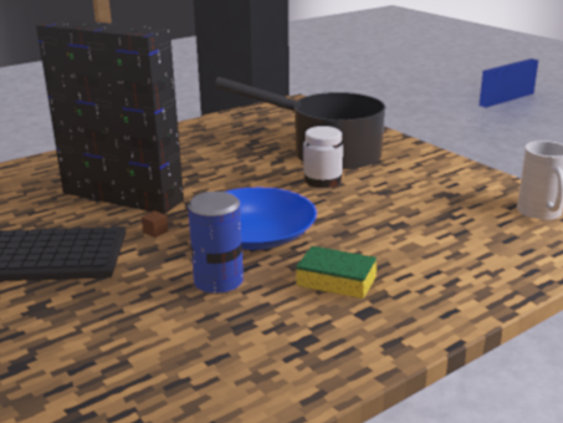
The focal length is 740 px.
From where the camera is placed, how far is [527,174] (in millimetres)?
1137

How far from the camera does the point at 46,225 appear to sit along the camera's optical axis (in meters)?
1.152

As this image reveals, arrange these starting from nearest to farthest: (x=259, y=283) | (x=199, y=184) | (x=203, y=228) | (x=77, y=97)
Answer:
(x=203, y=228) → (x=259, y=283) → (x=77, y=97) → (x=199, y=184)

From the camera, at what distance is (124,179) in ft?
3.888

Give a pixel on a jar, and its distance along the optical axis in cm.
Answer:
(322, 158), 122.8 cm

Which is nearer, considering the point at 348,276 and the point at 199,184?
the point at 348,276

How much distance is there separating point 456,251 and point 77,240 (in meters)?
0.548

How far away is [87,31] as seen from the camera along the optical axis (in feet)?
3.600

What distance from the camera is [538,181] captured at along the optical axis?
1.125 m

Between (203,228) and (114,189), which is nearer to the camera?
(203,228)

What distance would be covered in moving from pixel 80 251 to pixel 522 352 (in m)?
1.586

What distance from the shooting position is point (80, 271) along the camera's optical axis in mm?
1001

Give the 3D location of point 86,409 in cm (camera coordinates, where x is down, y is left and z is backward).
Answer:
(20.6, 20.3, -77.1)

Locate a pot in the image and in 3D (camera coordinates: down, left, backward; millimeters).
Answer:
[329, 106], at (-207, -96, -1454)

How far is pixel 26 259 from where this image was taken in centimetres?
102.4

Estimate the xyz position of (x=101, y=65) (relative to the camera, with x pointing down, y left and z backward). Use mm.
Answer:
(-219, 270, -1112)

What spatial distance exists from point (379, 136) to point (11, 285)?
2.261 feet

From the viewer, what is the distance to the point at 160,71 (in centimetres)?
110.0

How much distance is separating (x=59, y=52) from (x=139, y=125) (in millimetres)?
168

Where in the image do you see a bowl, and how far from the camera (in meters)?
(272, 217), 1.156 meters

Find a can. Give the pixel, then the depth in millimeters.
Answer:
(215,241), 928 millimeters
